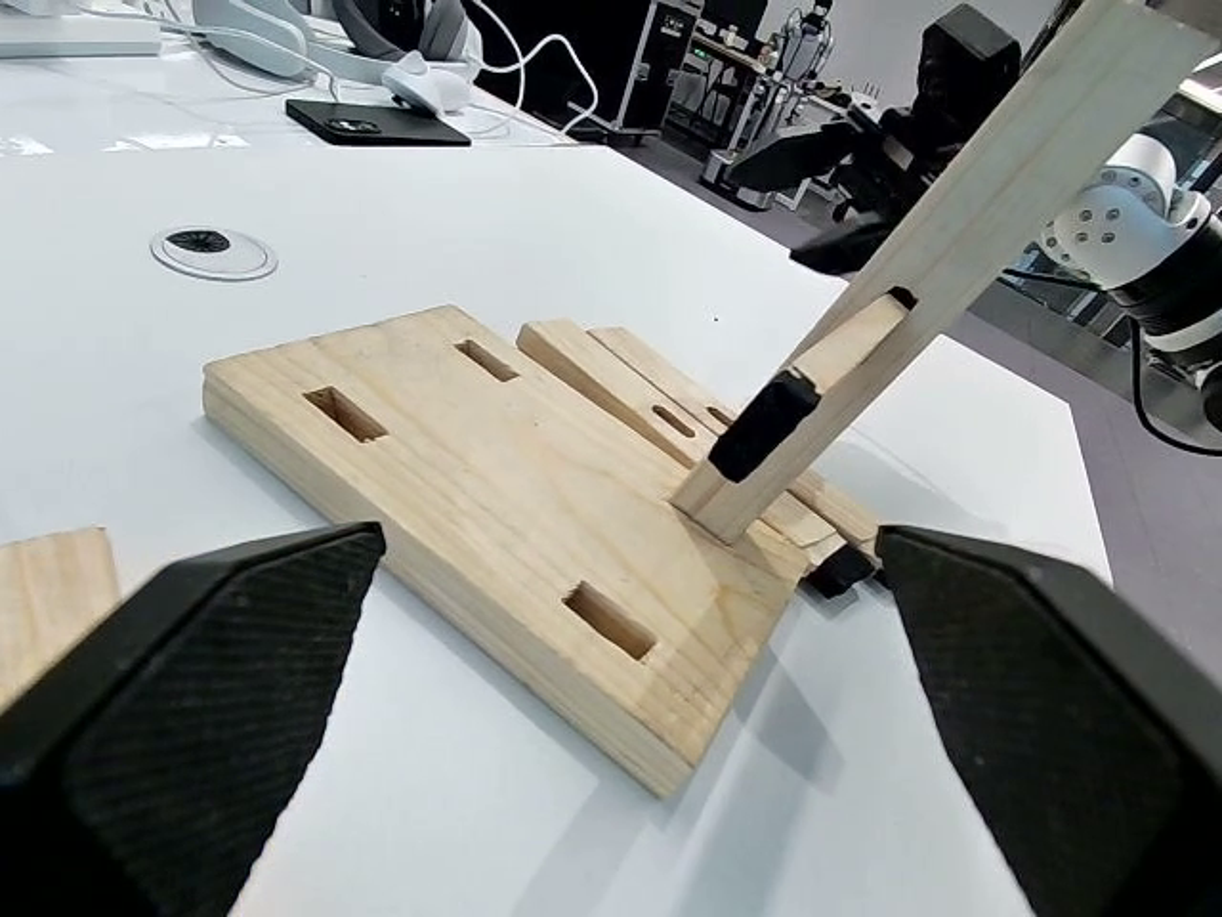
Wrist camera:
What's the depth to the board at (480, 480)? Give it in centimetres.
23.3 centimetres
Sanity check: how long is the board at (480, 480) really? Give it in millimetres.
232 millimetres
